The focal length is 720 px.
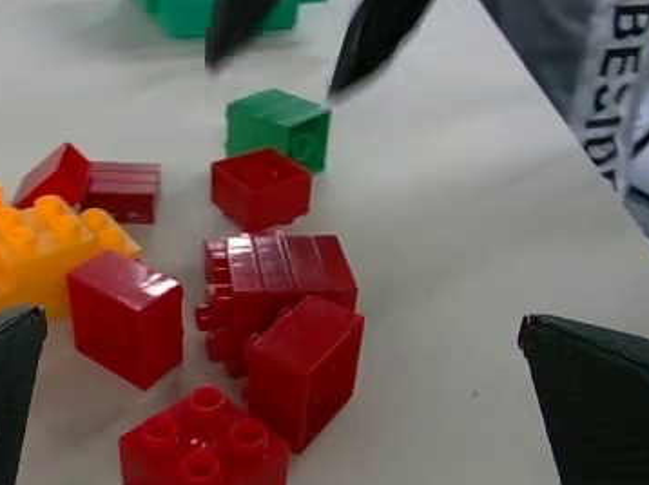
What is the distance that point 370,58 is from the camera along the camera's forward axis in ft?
1.01

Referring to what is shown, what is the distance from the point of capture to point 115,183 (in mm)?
295

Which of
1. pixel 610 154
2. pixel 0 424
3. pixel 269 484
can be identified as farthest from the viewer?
pixel 610 154

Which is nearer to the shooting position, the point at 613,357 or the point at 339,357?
the point at 613,357

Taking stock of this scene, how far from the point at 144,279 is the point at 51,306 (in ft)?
0.14

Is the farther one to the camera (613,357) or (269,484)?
(269,484)

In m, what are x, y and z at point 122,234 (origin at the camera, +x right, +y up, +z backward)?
(-0.074, 0.003, -0.255)

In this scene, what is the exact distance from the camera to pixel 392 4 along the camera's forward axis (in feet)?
0.97

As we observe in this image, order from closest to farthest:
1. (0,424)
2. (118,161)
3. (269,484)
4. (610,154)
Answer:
1. (0,424)
2. (269,484)
3. (118,161)
4. (610,154)

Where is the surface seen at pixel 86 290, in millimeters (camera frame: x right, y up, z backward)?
(-74, -15, -215)

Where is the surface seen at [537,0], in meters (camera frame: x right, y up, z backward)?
(0.293, 0.337, -1.061)

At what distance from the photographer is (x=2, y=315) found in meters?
0.09

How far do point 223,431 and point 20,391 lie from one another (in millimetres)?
100

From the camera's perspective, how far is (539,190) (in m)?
0.36

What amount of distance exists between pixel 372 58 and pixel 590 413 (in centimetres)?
24.1

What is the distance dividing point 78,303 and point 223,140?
0.17 m

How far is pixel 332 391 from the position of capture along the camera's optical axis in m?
0.21

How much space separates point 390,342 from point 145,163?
0.16m

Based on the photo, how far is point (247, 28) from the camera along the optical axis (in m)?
0.33

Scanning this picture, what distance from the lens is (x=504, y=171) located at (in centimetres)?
37.6

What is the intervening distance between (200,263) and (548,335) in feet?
0.63

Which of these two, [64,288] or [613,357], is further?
[64,288]

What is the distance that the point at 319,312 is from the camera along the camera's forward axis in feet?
0.70
